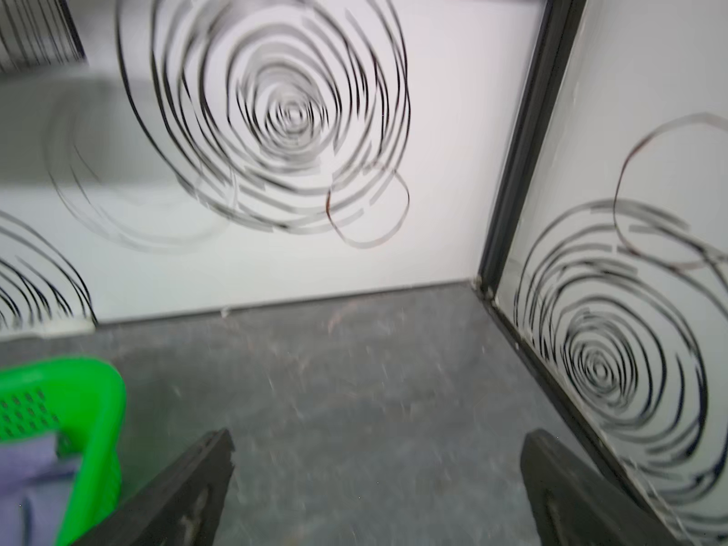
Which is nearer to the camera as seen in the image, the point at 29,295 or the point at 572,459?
the point at 572,459

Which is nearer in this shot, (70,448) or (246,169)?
(70,448)

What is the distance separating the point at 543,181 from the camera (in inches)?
15.93

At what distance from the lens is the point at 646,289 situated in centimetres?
28.1

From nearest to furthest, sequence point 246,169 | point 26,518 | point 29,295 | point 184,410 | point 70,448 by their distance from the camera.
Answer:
1. point 26,518
2. point 70,448
3. point 184,410
4. point 246,169
5. point 29,295

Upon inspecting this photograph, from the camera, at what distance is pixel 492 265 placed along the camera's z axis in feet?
1.66

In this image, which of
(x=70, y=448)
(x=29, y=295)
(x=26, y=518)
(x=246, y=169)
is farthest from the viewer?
(x=29, y=295)

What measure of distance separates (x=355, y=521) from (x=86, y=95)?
47.7 centimetres

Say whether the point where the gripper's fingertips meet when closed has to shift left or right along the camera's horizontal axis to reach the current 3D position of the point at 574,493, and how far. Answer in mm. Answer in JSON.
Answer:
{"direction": "right", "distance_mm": 45}

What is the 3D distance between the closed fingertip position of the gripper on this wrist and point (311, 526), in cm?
21.5

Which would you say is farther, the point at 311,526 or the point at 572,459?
the point at 311,526

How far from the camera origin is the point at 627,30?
0.921 ft

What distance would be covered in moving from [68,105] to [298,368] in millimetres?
365

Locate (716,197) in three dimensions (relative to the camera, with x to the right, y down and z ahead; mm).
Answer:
(273, -55, 224)

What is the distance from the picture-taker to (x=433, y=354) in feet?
1.26

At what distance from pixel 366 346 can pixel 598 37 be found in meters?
0.41

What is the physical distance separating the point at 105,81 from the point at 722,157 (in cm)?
56.8

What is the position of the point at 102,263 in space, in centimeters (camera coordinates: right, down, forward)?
(-35.5, -1.2, 43.0)

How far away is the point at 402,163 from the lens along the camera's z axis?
42.4 cm

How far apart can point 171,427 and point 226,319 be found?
0.15 m

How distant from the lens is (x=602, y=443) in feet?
1.10

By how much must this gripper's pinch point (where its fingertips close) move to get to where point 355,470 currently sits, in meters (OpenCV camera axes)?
(-0.012, 0.119, 0.187)

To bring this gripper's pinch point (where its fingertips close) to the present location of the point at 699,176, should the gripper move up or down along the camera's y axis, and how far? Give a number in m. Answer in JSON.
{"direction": "up", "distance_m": 0.123}

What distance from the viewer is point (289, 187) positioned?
41.8 centimetres

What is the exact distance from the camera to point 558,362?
0.40 meters

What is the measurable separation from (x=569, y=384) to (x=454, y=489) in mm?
226

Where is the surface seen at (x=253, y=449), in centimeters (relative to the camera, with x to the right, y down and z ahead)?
(-10.6, 15.8, 29.8)
